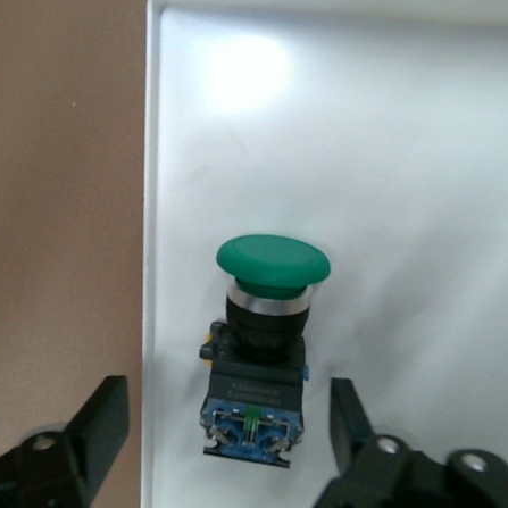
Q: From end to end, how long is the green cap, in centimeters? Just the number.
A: 4.5
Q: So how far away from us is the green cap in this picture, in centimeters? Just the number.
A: 17.2
